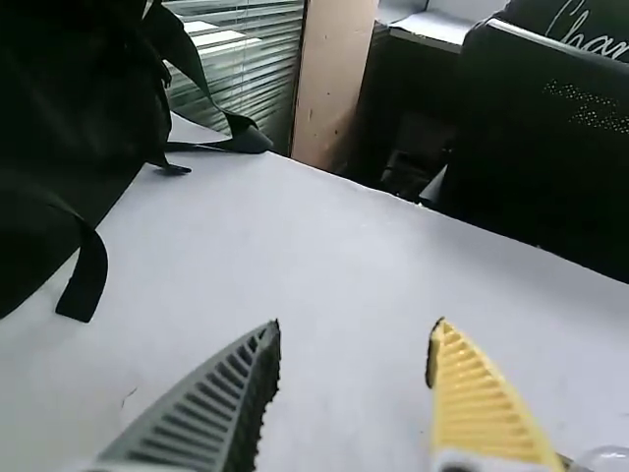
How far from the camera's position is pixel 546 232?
0.542 m

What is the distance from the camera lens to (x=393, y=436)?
10.48 inches

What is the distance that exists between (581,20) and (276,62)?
1.758 feet

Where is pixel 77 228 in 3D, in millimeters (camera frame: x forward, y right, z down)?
(325, -174, -6)

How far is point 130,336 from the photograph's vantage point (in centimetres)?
28.9

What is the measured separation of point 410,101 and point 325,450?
4.580 ft

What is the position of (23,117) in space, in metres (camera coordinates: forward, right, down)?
(0.319, -0.210, -0.085)

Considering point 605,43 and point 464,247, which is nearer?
point 464,247

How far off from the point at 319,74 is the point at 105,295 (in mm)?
809

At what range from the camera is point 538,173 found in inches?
19.71

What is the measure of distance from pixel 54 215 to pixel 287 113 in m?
0.725

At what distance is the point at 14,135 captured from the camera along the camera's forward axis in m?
0.309

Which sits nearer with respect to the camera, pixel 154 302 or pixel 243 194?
pixel 154 302

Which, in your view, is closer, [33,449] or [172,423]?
[172,423]

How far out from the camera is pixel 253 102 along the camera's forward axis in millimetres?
925

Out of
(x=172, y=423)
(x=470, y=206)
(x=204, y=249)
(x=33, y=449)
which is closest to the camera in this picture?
(x=172, y=423)

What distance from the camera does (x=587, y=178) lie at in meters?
0.470

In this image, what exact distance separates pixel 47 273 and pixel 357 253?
0.793 feet

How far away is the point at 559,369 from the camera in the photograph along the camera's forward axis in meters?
0.332

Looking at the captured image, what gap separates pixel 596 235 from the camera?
50.8 centimetres

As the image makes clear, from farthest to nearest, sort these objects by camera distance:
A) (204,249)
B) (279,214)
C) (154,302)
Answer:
1. (279,214)
2. (204,249)
3. (154,302)

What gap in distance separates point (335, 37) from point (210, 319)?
2.822ft

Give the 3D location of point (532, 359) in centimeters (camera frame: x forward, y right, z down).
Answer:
(33.5, 16.3, 9.3)
